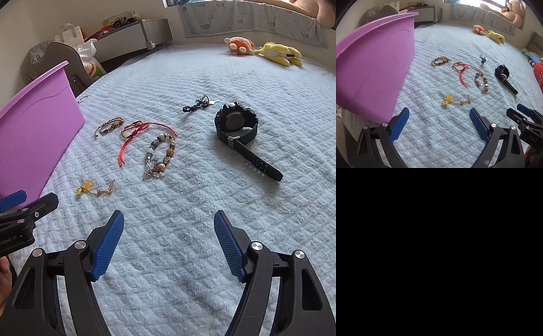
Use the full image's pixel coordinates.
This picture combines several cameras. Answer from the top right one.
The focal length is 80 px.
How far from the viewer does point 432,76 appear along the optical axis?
0.779 feet

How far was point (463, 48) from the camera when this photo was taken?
368 millimetres

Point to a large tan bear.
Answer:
[510,11]

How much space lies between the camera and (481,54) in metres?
0.346

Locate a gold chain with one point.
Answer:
(452,101)

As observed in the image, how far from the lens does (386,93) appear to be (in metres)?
0.132

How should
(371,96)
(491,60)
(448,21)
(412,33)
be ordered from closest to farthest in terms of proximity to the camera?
(371,96)
(412,33)
(491,60)
(448,21)

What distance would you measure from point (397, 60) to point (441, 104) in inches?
5.75

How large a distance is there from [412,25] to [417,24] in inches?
33.23

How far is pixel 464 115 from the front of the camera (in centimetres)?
16.7

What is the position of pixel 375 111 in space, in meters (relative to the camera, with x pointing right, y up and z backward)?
(-0.109, -0.042, -0.097)

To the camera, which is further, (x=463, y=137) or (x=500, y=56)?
(x=500, y=56)

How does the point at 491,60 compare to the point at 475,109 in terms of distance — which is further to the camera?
the point at 491,60

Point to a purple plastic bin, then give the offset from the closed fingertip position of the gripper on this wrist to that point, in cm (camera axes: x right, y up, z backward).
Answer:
[374, 64], offset (-9.5, 6.7, 4.6)

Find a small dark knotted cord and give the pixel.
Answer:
(482, 60)

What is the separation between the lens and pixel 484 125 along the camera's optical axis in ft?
0.227

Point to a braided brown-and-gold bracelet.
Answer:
(440, 61)

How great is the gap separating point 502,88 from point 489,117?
137 millimetres

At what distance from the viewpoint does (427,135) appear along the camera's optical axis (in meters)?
0.137

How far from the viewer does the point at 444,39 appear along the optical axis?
0.432 metres

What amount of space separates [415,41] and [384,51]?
0.376 meters

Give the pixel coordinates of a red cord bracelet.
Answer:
[462, 69]

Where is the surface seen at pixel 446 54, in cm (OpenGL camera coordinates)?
(2.8, 13.6, -31.7)
